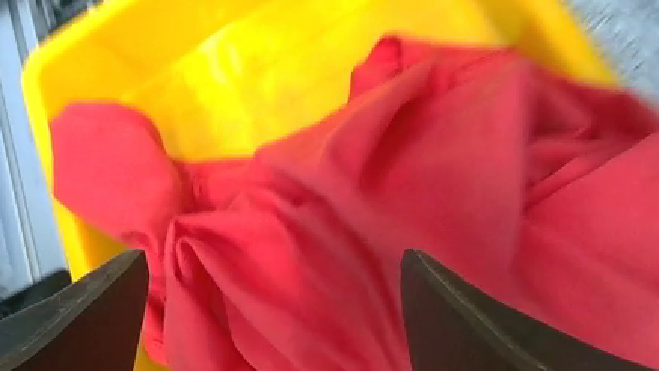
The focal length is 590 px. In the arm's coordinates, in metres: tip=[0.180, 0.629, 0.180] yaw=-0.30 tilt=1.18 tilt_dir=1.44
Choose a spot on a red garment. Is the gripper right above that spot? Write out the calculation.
Red garment: pixel (543, 184)
Where the gripper would land: (347, 288)
Gap right in the image ~ 0.066 m
Gap up in the image ~ 0.032 m
Image right, in the arm's axes = (cos(yaw), sin(yaw)) = (cos(-0.30), sin(-0.30)) = (0.955, -0.296)
Image up, in the arm's axes = (-sin(yaw), cos(yaw)) = (0.296, 0.955)
Move = gap right * image right + gap up * image up = 0.066 * (0.955, -0.296) + 0.032 * (0.296, 0.955) = (0.073, 0.011) m
New position = tip + move = (0.180, 0.629) + (0.073, 0.011) = (0.253, 0.640) m
Distance to move = sqrt(0.073**2 + 0.011**2) = 0.074 m
Lined up (within 0.02 m)? 0.074 >= 0.02, so no
